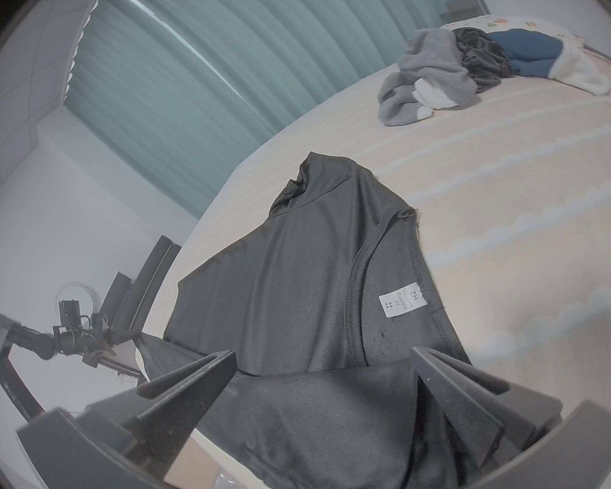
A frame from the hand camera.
For this image, is the camera closer to the spot at [254, 191] or not, when compared with the spot at [406, 200]?
no

From where the camera sits, does the spot at [271, 415] lie nearer than the spot at [381, 150]?
yes

Tell me: the spot at [337, 266] or the spot at [290, 378], which is nearer the camera?
spot at [290, 378]

distance the spot at [254, 191] and the spot at [190, 171]
Use centimetres. Number only.
188.7

Is the separation between the spot at [190, 171] and the camera under 400 centimeters?
yes

Straight-line distance, the spot at [381, 150] to the spot at [290, 378]? Use centimetres. Number only.
32.3

How far would I have to move to get from the spot at [337, 266] to the spot at [271, 415] in a straight line? Use centimetres. Number only.
14.6

